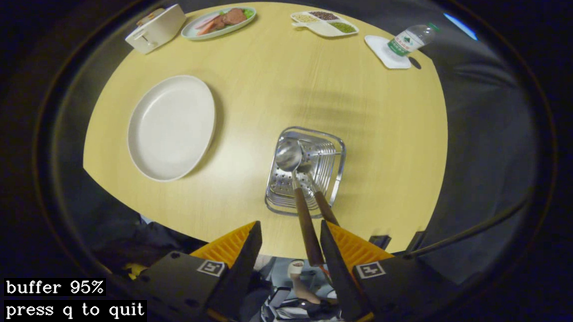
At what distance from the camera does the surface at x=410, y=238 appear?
The surface at x=410, y=238 appears at a camera distance of 30.1 cm.

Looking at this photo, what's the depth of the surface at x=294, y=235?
In this image, the depth of the surface at x=294, y=235 is roughly 27.2 cm.

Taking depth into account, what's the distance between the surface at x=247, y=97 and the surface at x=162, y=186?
In the real scene, the surface at x=247, y=97 and the surface at x=162, y=186 are separated by 25.0 cm, point to point.

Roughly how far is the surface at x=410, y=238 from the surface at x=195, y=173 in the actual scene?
Going straight from the surface at x=410, y=238 to the surface at x=195, y=173 covers 54.4 cm.

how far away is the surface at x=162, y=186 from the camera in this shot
The camera sees the surface at x=162, y=186 at a depth of 24.9 cm.

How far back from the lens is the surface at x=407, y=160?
The surface at x=407, y=160 has a depth from the camera of 28.7 cm.

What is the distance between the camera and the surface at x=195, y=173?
In this image, the depth of the surface at x=195, y=173 is roughly 25.5 cm.

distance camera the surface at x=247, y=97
The estimated depth of the surface at x=247, y=97 from the camera is 26.1 cm.

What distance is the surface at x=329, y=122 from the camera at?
The camera is separated from the surface at x=329, y=122 by 27.1 cm.

